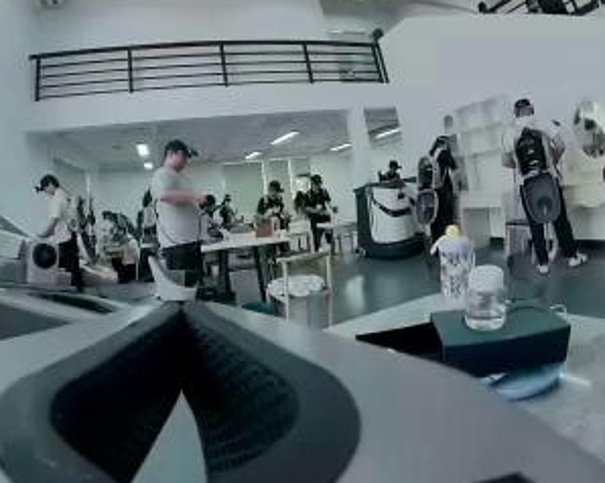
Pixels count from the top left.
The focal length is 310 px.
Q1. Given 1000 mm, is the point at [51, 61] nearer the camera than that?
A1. no

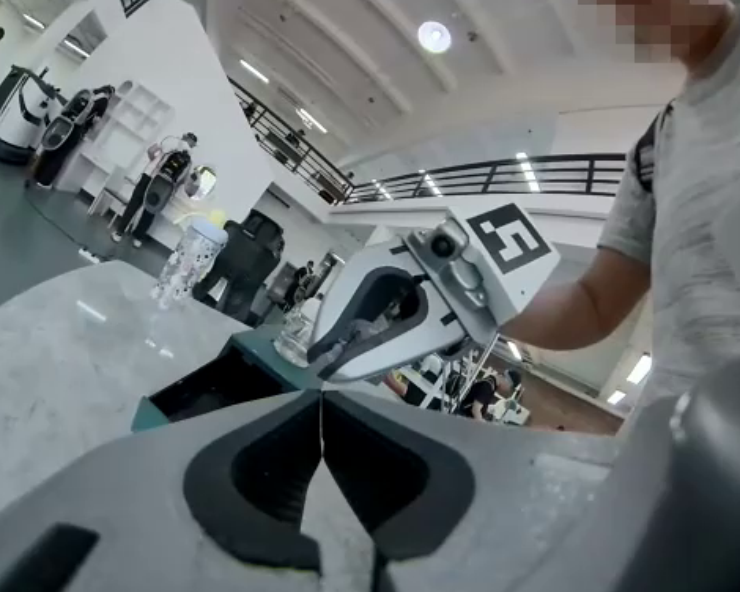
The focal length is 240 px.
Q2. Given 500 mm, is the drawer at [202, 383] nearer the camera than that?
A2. yes

